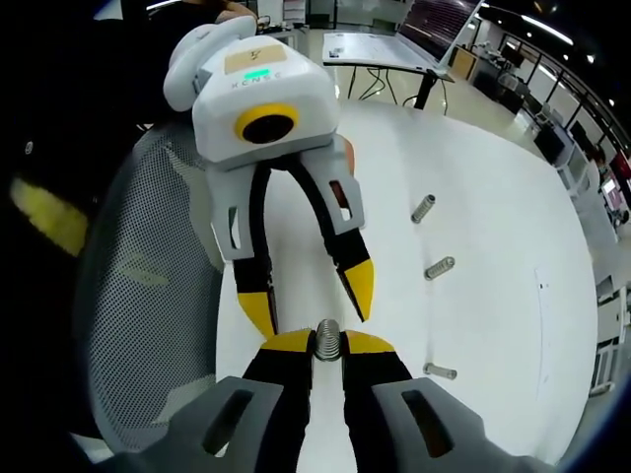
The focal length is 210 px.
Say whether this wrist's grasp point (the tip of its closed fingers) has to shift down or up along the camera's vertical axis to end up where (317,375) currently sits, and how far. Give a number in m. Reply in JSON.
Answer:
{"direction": "down", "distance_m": 0.094}

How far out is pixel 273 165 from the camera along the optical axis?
0.422 ft

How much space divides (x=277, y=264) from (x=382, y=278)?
0.439ft

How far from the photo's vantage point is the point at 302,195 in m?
0.30

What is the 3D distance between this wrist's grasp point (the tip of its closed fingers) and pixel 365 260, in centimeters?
5.5

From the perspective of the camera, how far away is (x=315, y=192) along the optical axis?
0.13m

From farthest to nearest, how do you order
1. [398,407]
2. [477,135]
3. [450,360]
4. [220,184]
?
[477,135], [450,360], [220,184], [398,407]

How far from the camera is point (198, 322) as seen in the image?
0.750ft

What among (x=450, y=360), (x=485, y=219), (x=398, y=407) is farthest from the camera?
(x=485, y=219)

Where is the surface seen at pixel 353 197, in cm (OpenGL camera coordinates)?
(1.9, 2.8, -13.2)

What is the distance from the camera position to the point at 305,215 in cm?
29.0

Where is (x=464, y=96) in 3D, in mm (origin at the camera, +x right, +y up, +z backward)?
(2297, 2362, -2190)

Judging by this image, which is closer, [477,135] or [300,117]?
[300,117]

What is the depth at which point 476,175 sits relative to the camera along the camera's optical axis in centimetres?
34.5

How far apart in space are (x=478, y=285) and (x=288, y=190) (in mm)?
329

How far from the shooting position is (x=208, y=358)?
23.0 centimetres

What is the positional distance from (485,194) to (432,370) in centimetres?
34.7

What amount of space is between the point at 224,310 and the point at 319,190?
0.20 metres

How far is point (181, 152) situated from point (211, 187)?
6.78 inches

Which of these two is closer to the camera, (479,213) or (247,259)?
(247,259)

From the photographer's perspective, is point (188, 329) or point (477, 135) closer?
point (188, 329)

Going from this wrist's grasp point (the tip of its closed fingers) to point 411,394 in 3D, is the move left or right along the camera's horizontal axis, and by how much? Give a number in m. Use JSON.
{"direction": "right", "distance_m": 0.024}

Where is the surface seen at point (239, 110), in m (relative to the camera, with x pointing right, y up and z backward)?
(-0.031, 0.048, -0.062)

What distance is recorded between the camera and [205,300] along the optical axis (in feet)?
0.82

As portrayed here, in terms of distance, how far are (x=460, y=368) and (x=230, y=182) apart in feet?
1.10

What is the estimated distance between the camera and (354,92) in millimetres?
1706

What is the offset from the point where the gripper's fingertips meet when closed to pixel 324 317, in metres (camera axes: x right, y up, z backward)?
(-0.003, -0.029, -0.108)
